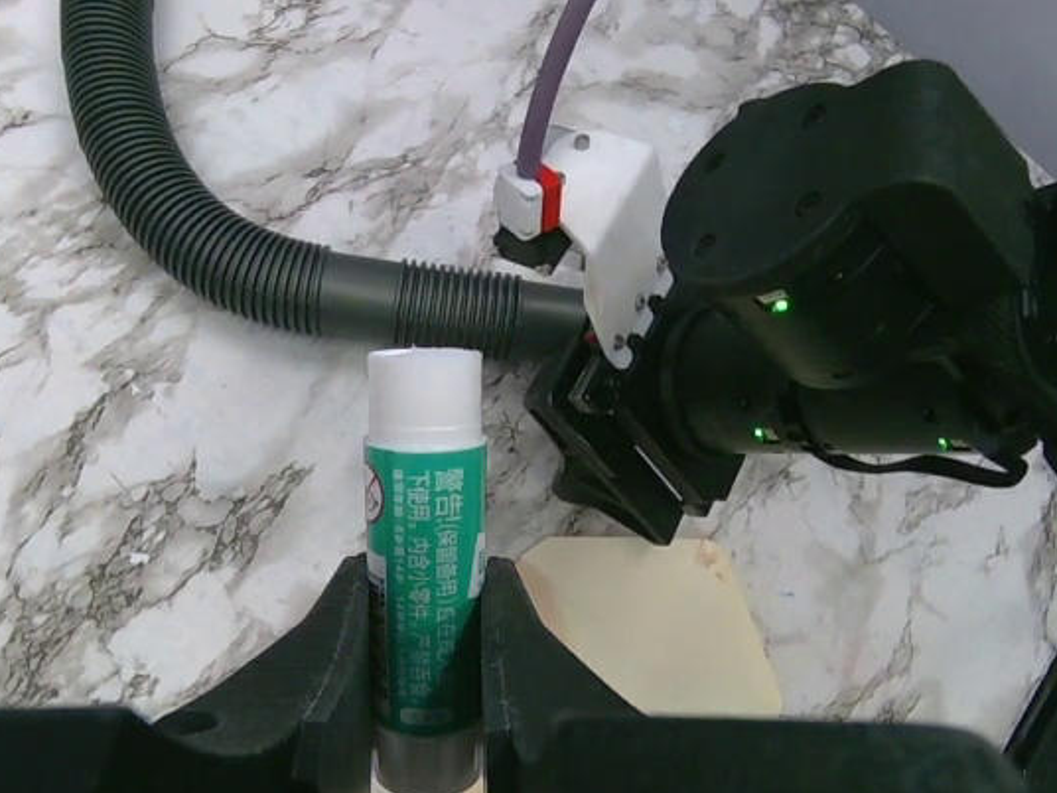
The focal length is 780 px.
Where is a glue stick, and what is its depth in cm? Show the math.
Pixel: (426, 440)
Endpoints: (369, 575), (482, 575)
Size in the image = 482 - 369 = 113 px
Actual size ~ 1.8 cm
Depth = focal length * actual size / size in the image = 780 * 1.8 / 113 = 12.4 cm
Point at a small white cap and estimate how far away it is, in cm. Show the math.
Pixel: (421, 389)
Endpoints: (369, 400), (480, 400)
Size in the image = 480 - 369 = 111 px
Actual size ~ 1.7 cm
Depth = focal length * actual size / size in the image = 780 * 1.7 / 111 = 11.9 cm
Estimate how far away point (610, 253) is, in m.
0.264
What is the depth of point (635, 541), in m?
0.414
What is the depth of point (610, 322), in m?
0.278
